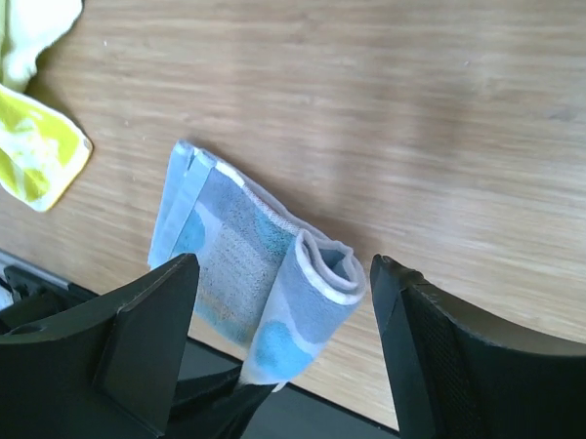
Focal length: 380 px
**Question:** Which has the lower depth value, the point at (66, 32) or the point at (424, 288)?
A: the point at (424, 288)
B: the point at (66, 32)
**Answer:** A

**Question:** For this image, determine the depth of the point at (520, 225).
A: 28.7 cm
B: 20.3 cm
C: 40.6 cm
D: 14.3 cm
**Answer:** B

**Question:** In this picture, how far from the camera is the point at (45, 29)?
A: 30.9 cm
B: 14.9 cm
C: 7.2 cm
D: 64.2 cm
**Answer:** A

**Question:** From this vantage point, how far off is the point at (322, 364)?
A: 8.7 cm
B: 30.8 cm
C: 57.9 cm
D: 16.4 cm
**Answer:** B

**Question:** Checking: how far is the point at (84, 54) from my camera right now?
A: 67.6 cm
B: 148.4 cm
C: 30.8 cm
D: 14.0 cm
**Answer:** C

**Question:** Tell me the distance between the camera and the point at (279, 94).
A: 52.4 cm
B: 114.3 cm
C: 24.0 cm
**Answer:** C

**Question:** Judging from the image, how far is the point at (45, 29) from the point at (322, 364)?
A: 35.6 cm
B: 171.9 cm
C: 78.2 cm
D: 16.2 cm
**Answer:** A

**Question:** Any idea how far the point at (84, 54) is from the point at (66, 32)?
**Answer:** 2.3 cm

